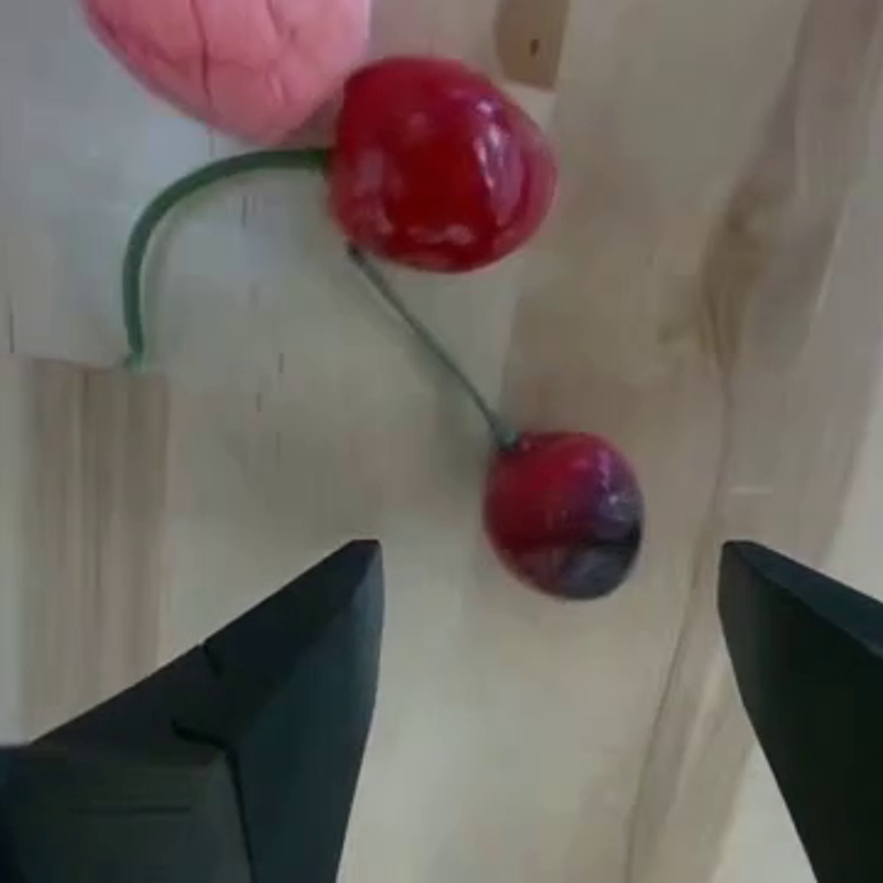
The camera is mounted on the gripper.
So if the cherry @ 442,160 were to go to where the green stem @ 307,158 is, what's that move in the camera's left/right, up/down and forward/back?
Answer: left 1.8 cm / up 0.5 cm / forward 1.4 cm
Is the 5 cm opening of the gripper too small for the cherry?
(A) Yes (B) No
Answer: (B) No
